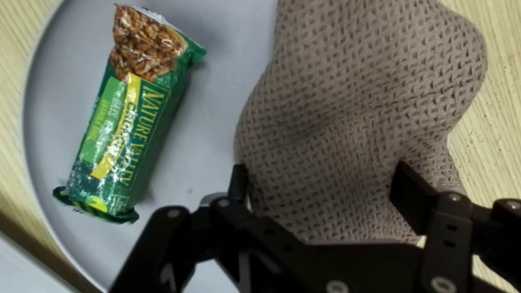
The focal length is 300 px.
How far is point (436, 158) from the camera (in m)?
0.161
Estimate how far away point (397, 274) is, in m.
0.081
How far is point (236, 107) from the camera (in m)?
0.193
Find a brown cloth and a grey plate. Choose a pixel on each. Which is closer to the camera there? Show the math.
Brown cloth: at (366, 90), depth: about 14.5 cm
Grey plate: at (228, 25), depth: about 18.4 cm
Compare the depths: 14.5 < 18.4
Closer to the camera: brown cloth
